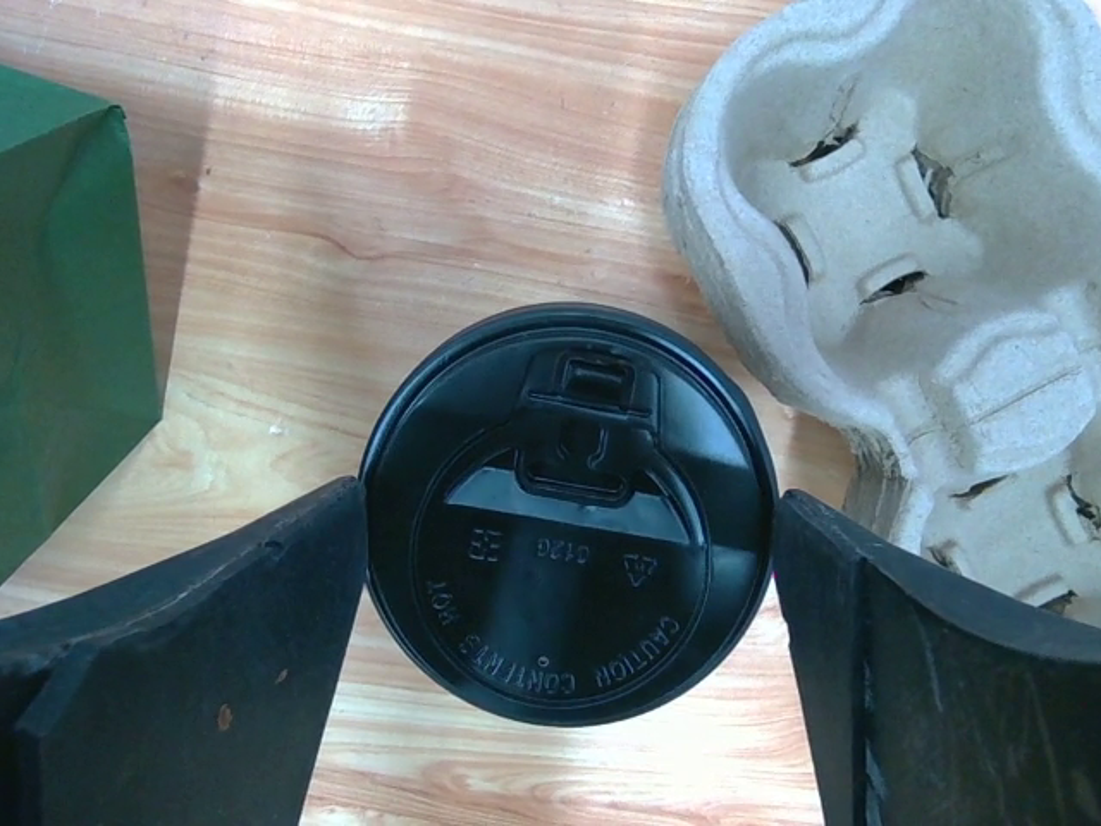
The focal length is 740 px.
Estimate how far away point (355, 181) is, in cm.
23.9
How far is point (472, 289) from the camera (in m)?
0.24
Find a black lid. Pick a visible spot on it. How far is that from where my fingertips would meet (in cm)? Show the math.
Where the fingertips would meet: pixel (568, 498), depth ≈ 14.9 cm
Black lid: pixel (572, 486), depth ≈ 13.8 cm
Forward = object depth - fingertip depth = 13.8 - 14.9 = -1.1 cm
Right of the fingertips ≈ 0.1 cm
Down from the fingertips ≈ -0.4 cm
Straight-line distance = √(forward² + right² + down²) = √((-1.1)² + 0.1² + (-0.4)²) = 1.2 cm
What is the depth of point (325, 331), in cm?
24.2
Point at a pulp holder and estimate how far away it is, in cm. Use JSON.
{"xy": [917, 210], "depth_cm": 21.2}
